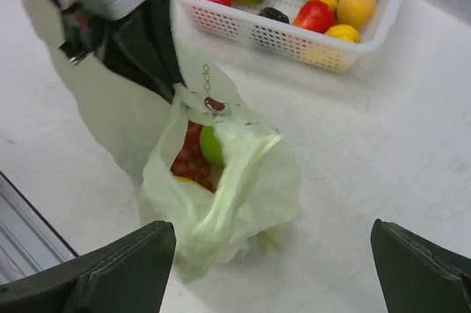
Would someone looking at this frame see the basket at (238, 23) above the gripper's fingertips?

Yes.

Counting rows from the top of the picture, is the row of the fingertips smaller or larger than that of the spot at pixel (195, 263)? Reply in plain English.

The row number is smaller for the fingertips.

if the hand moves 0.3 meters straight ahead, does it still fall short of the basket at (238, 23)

Yes.

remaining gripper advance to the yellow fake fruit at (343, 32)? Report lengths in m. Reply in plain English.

Still 0.413 meters.

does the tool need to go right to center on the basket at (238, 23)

No.

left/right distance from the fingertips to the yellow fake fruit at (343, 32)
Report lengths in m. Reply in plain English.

0.107 meters right or so.

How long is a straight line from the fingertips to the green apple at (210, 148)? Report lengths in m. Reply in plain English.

0.322 meters.

